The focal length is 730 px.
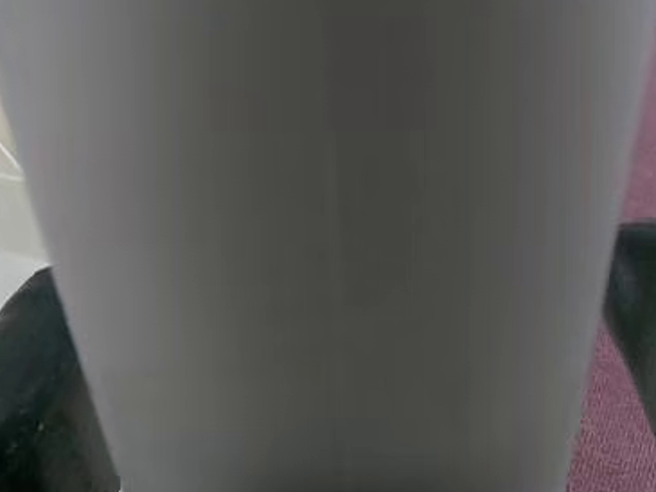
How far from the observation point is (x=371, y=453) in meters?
0.06

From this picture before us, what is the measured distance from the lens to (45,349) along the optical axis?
70mm

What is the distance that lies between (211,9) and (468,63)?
17 mm

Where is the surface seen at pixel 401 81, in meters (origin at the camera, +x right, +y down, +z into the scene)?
(0.005, -0.011, 0.049)

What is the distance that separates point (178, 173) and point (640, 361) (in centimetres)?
6.1

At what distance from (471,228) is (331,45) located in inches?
0.71

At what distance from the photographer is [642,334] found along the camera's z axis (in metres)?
0.09

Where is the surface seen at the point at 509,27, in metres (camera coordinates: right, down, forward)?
(0.012, -0.015, 0.048)

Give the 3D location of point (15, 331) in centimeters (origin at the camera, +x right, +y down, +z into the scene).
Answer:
(-3.1, 0.8, 7.3)

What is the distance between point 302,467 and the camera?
0.06m

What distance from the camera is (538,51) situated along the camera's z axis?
5.0 centimetres

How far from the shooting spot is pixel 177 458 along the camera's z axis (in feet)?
0.21

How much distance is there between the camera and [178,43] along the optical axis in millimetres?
47

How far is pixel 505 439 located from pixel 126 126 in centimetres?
4.1

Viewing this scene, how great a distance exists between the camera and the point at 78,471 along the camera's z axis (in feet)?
0.23

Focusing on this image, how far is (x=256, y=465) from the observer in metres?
0.06

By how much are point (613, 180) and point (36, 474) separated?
55 millimetres
